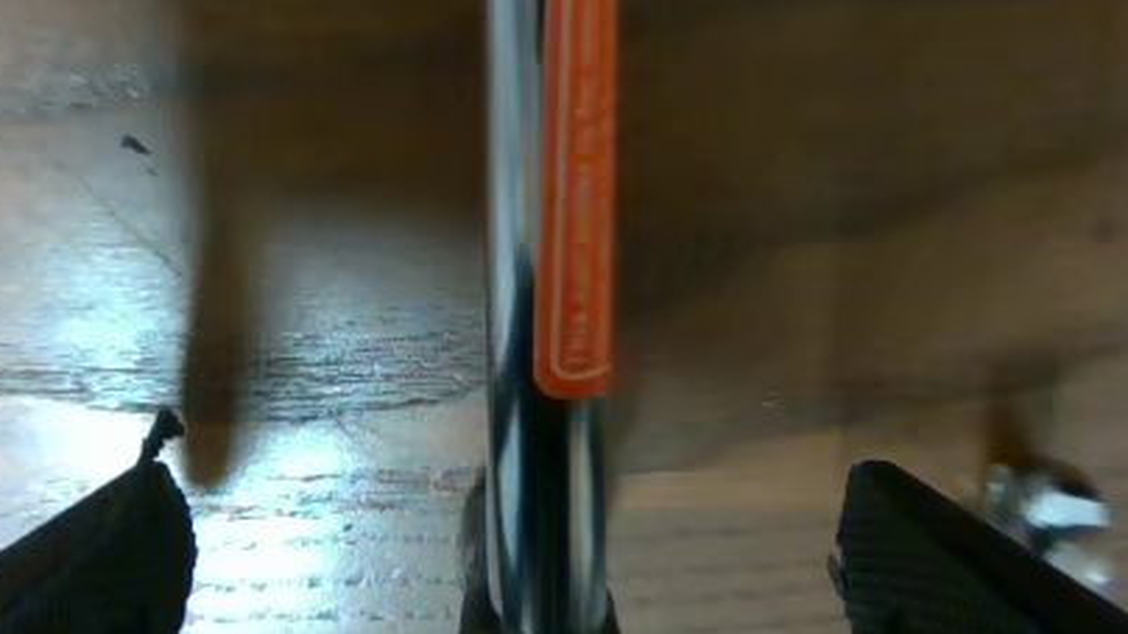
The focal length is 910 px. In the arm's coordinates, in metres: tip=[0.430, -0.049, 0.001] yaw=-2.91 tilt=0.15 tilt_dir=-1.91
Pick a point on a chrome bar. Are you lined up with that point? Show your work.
Chrome bar: pixel (531, 532)
Where the gripper would land: (499, 481)
Error right in the picture ≈ 0.000 m
Error up in the picture ≈ 0.017 m (measured in the arm's xy plane; from this camera angle, the point appears below the landing spot)
Picture right, in the arm's axes = (cos(yaw), sin(yaw)) = (cos(-2.91), sin(-2.91)) = (-0.973, -0.230)
Picture up, in the arm's axes = (-sin(yaw), cos(yaw)) = (0.230, -0.973)
Move = error right * picture right + error up * picture up = 0.000 * (-0.973, -0.230) + 0.017 * (0.230, -0.973) = (0.004, -0.017) m
Target = tip + move = (0.430, -0.049) + (0.004, -0.017) = (0.434, -0.066) m
Distance to move = sqrt(0.004^2 + (-0.017)^2) = 0.017 m
Lined up (within 0.02 m)? 0.017 < 0.02, so yes
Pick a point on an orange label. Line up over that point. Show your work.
Orange label: pixel (576, 263)
Where the gripper would land: (499, 481)
Error right in the picture ≈ 0.003 m
Error up in the picture ≈ 0.038 m
Picture right, in the arm's axes = (cos(yaw), sin(yaw)) = (cos(-2.91), sin(-2.91)) = (-0.973, -0.230)
Picture up, in the arm's axes = (-sin(yaw), cos(yaw)) = (0.230, -0.973)
Move = error right * picture right + error up * picture up = 0.003 * (-0.973, -0.230) + 0.038 * (0.230, -0.973) = (0.006, -0.038) m
Target = tip + move = (0.430, -0.049) + (0.006, -0.038) = (0.436, -0.087) m
Distance to move = sqrt(0.006^2 + (-0.038)^2) = 0.038 m
Lined up already (within 0.02 m)? 0.038 >= 0.02, so no
